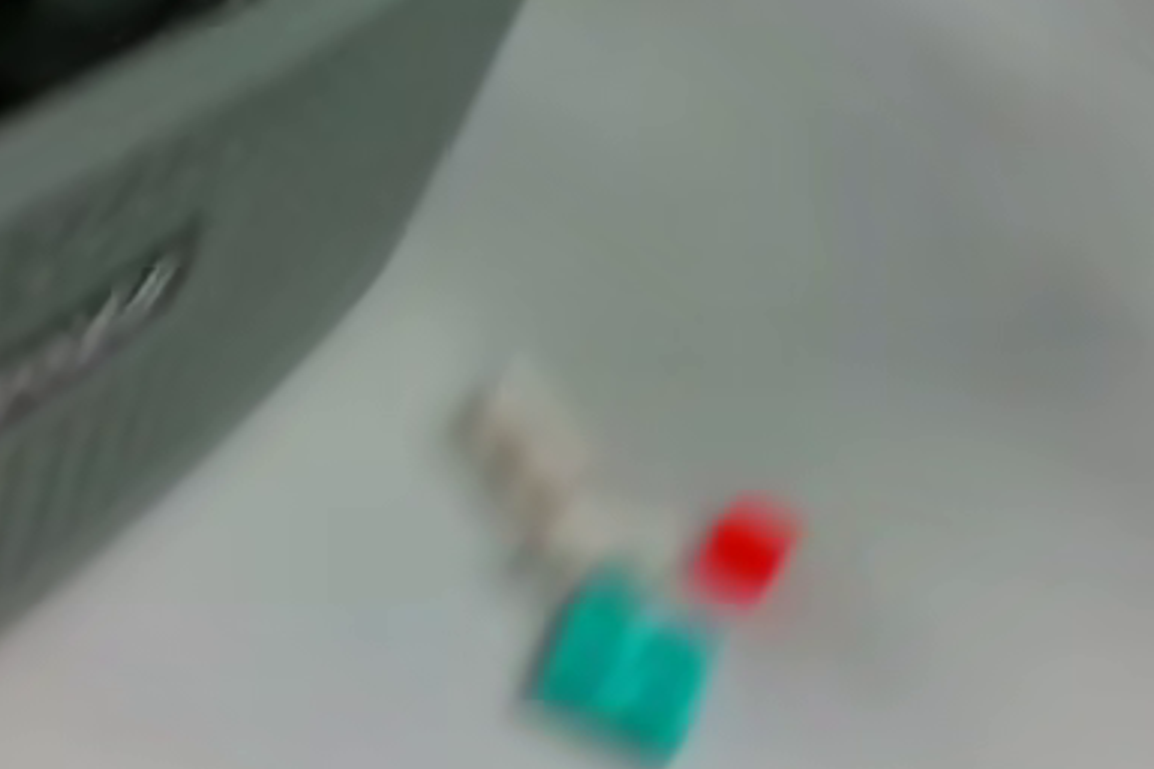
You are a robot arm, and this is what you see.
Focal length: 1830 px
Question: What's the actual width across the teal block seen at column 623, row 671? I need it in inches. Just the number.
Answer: 1.3

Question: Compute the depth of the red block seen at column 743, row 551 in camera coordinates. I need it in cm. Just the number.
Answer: 41.9

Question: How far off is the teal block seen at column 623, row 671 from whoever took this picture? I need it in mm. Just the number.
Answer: 379

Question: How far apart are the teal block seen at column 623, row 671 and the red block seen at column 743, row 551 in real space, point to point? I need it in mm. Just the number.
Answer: 55

